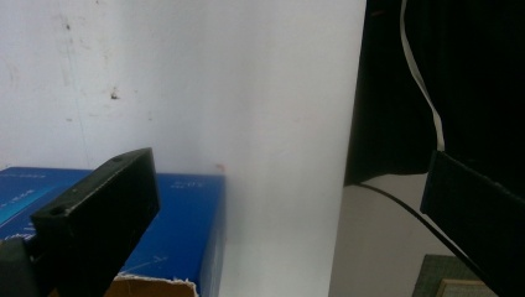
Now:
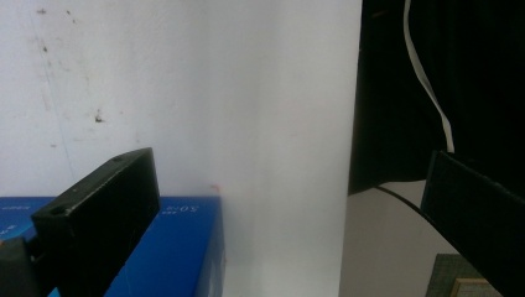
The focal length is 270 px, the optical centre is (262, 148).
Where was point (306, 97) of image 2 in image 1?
[310, 85]
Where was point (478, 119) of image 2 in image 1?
[467, 116]
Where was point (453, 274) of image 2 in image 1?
[440, 274]
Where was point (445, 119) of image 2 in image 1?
[436, 114]
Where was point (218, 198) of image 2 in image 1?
[223, 177]
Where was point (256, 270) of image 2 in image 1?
[255, 248]
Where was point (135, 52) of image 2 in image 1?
[153, 34]
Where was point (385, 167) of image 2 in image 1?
[379, 159]
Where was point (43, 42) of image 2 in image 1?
[67, 20]
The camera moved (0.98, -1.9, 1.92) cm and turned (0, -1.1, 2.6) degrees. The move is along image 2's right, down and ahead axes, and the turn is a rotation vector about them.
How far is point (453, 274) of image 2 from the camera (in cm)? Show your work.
Match in image 1: (440, 274)
Lens distortion: small
Without the rotation = (440, 274) rotated by (0, 1.1, -2.6) degrees = (453, 267)
Disparity in y = 267 - 274 = -7 px, too small to triangulate
Depth by eye ≈ 119.3 cm
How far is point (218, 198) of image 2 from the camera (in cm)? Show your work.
Match in image 1: (223, 177)
Lens distortion: small
Without the rotation = (223, 177) rotated by (0, 1.1, -2.6) degrees = (230, 179)
Disparity in y = 179 - 198 = -19 px
Pixels from centre = 179 - 148 = 31 px
Depth = (focal length · move down - pixels from centre · move ahead) / disparity = (270 · (-1.9) - 31 · 1.92) / (-19) = (-513 - 59.52) / (-19) = -572.52 / (-19) = 30.1 cm
